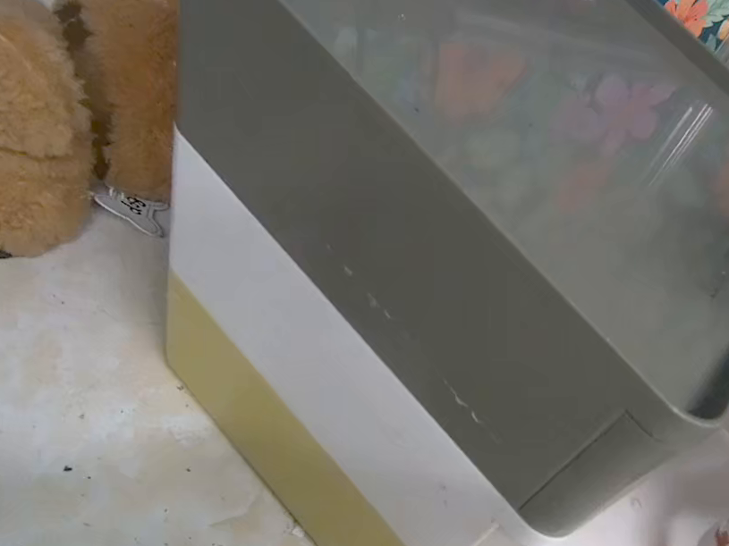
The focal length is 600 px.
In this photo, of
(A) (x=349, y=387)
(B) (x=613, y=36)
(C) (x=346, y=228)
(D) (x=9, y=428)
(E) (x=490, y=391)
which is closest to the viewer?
(E) (x=490, y=391)

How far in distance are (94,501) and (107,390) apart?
0.179 feet

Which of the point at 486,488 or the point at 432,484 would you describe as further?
the point at 432,484

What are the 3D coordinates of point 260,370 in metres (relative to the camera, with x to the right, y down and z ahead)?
(-0.041, 0.040, 0.264)

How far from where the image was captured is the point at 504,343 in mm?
155

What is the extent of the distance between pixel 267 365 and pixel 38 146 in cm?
13.9

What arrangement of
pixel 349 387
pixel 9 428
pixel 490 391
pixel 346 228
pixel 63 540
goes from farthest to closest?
pixel 9 428 > pixel 63 540 > pixel 349 387 > pixel 346 228 > pixel 490 391

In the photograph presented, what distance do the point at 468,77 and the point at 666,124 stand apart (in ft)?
0.286

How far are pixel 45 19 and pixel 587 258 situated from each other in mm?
279

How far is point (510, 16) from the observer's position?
0.231 meters

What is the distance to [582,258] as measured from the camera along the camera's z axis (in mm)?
158

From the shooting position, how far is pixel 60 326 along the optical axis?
34.5cm

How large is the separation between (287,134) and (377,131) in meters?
0.039

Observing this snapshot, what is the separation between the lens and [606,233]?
0.550 feet

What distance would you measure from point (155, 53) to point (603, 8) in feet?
0.711

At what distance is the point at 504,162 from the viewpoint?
17.5 cm

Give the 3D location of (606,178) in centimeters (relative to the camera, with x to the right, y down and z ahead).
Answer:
(7.8, -2.9, 18.5)

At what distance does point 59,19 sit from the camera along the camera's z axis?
0.353m

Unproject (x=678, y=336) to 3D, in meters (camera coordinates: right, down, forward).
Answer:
(0.085, 0.016, 0.148)

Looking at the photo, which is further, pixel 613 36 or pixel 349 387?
pixel 613 36

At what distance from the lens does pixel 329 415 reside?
0.238 meters

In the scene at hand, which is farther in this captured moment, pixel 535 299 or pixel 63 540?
pixel 63 540

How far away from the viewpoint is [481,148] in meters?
0.176
